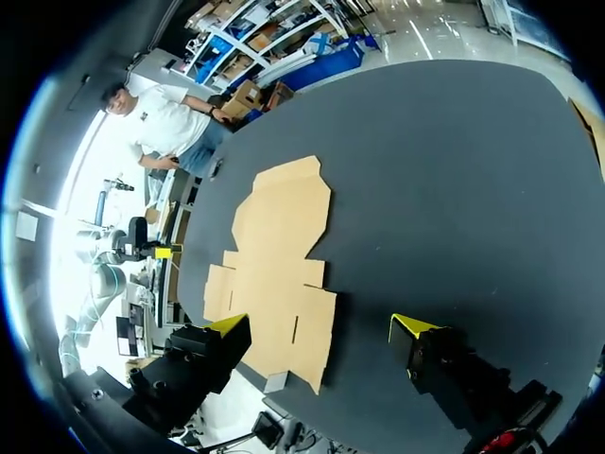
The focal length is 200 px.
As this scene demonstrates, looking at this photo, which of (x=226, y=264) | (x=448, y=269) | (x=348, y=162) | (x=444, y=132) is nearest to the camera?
(x=448, y=269)

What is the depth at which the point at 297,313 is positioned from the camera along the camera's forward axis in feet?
0.91

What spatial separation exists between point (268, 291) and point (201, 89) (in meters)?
3.76

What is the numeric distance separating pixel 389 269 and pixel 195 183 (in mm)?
2200

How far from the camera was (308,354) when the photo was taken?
0.813 ft

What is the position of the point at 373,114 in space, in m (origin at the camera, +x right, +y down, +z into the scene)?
(0.097, -0.218, 0.280)

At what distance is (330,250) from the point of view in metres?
0.27

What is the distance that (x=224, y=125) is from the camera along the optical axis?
1122mm

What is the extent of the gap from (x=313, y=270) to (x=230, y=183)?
0.41m

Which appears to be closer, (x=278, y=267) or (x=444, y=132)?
(x=444, y=132)

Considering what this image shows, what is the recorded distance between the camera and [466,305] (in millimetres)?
156

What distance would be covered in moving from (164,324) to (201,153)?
1.26 m

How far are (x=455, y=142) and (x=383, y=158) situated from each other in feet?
0.36

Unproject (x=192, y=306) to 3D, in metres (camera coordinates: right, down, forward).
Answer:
(-0.404, 0.208, 0.528)

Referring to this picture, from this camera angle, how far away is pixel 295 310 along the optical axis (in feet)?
0.93

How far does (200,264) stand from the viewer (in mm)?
534

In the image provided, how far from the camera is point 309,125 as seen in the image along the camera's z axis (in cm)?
37.4

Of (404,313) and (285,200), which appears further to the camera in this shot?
(285,200)

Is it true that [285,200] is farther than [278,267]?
Yes

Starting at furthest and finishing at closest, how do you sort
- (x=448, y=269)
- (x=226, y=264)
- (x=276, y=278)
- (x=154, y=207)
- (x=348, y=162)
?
(x=154, y=207), (x=226, y=264), (x=276, y=278), (x=348, y=162), (x=448, y=269)

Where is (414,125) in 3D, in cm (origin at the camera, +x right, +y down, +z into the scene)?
(14.4, -17.4, 23.3)

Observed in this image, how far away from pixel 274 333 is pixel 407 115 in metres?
0.41

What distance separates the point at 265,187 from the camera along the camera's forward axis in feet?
1.32
